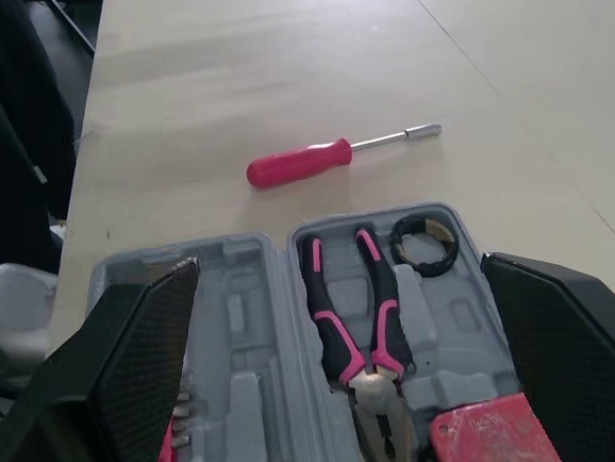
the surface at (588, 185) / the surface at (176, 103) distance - 37.3 centimeters
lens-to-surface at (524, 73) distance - 42.6 centimeters
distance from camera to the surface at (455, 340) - 24.5 centimeters
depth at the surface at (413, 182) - 33.8 centimeters
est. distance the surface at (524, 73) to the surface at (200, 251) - 36.6 centimeters
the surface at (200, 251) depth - 28.3 centimeters
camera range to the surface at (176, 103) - 41.9 centimeters
